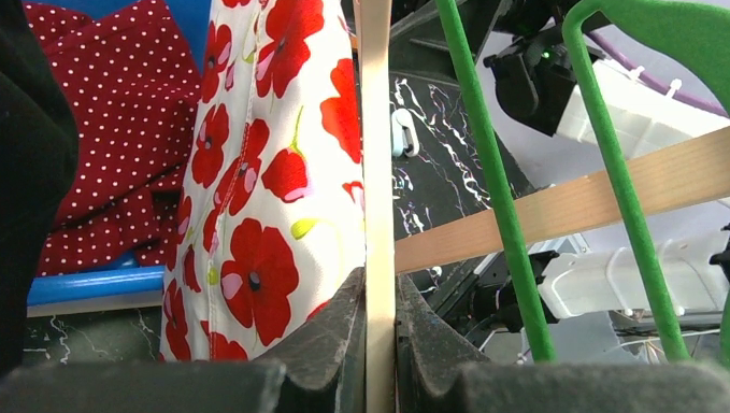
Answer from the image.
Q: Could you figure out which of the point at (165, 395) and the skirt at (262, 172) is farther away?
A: skirt at (262, 172)
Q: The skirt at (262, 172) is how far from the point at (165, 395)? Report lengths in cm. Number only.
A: 19.2
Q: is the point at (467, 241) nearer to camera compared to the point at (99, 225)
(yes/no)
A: yes
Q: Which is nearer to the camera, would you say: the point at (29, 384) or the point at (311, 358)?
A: point at (29, 384)
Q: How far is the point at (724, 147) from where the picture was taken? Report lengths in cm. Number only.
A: 16.6
